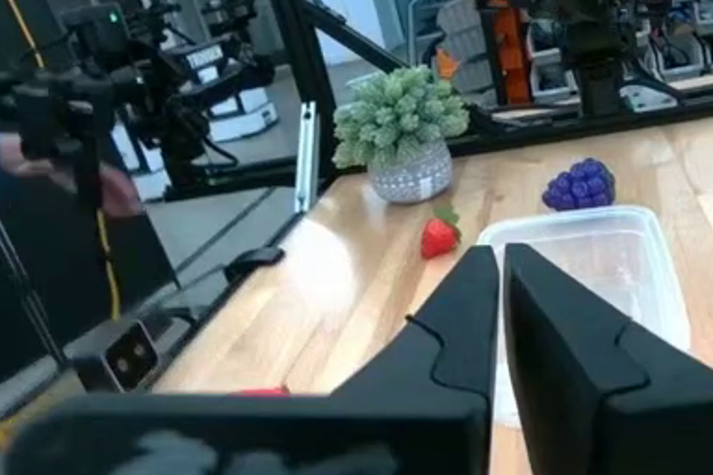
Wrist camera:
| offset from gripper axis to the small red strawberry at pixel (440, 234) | left by 0.6 cm / down by 18.4 cm |
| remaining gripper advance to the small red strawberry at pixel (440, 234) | 37.5 cm |
